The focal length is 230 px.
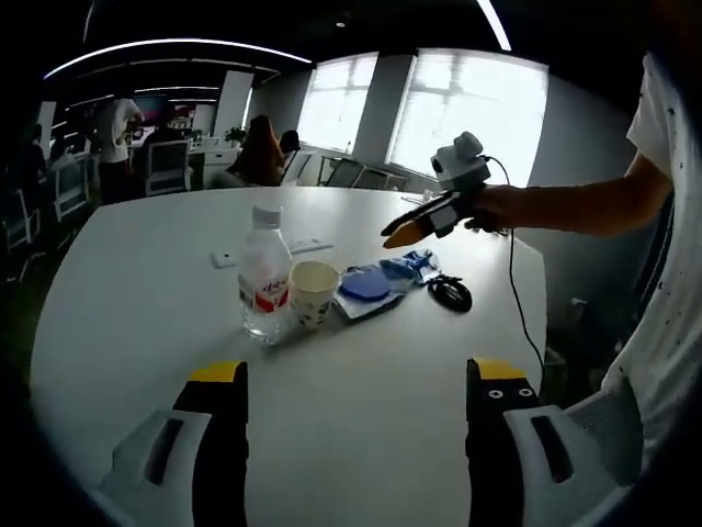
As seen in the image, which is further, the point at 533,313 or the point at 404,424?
the point at 533,313

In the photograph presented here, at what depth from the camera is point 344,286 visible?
425 mm

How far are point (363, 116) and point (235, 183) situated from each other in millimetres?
2130

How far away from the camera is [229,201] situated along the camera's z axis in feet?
2.366

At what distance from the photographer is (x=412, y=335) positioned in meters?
0.363

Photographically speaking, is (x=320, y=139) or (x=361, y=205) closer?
(x=361, y=205)

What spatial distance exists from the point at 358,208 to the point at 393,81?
8.745 feet

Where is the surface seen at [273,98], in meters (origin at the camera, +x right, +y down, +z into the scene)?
(-2.066, -4.044, 4.401)

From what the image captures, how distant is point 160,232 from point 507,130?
2736mm

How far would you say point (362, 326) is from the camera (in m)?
0.356

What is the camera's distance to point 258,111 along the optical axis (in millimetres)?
4892

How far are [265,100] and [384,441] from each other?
6706 mm

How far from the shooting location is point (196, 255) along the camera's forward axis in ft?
1.315

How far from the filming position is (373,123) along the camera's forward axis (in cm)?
278.0

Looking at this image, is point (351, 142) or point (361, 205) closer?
point (361, 205)

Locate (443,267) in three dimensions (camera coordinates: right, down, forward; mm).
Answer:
(253, 16, 644)

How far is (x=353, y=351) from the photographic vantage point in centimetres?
30.6

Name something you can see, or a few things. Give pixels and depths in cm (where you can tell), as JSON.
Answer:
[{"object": "white table", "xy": [143, 307]}, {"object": "black coiled cable", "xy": [451, 293]}, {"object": "clear water bottle", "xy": [263, 277]}, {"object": "paper cup", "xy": [313, 293], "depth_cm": 28.1}, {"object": "blue disc", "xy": [366, 286], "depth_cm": 44.2}, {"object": "blue wrapper", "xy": [415, 264], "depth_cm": 54.1}]
